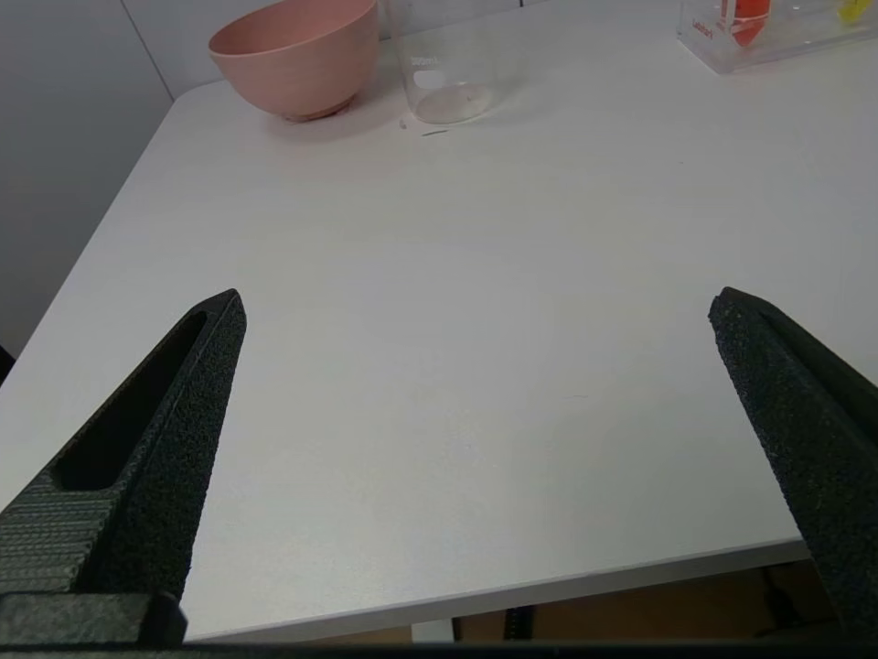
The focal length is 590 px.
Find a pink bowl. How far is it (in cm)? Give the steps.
Location: (293, 53)
Edges: (214, 60), (375, 60)
Span in the image = 375 - 214 = 161 px
Physical span ≈ 12.9 cm
Distance = focal length × physical span / span in the image = 590 × 12.9 / 161 = 47.3 cm
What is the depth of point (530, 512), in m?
0.229
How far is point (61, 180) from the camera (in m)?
0.723
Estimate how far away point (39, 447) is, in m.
0.310
